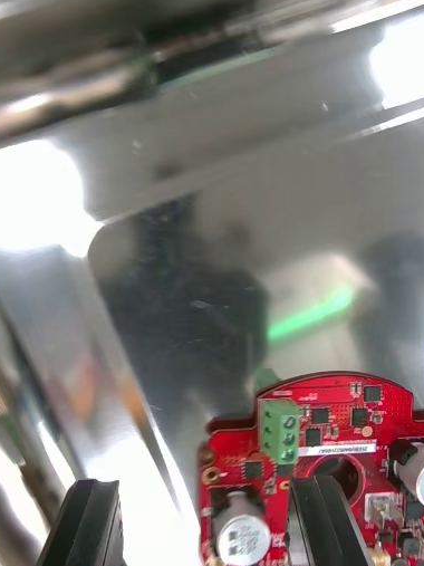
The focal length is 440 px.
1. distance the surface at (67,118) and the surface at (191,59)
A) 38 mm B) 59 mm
A)
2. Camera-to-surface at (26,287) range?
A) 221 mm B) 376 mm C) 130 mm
C)
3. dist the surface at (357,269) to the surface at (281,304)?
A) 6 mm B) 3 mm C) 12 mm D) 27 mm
D)
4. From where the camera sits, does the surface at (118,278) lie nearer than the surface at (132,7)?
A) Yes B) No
B)
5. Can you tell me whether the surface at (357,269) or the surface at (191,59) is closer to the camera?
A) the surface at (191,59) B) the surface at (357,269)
A)
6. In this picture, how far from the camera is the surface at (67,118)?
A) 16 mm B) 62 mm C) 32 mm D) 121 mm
D)
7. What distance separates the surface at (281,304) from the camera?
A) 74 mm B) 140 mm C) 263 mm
B)
